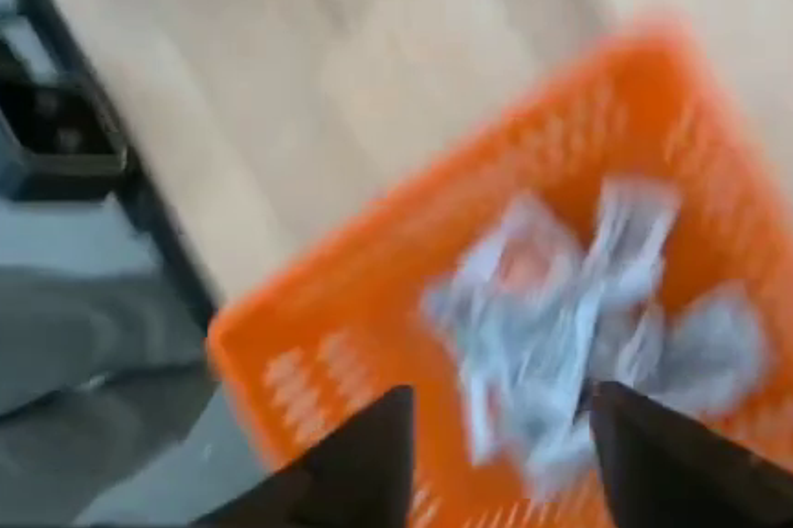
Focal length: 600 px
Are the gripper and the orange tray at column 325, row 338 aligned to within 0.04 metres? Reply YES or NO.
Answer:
NO
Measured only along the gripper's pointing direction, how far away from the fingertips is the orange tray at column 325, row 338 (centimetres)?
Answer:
10
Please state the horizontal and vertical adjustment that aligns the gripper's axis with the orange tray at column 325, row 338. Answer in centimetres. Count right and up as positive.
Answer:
(-5, -3)
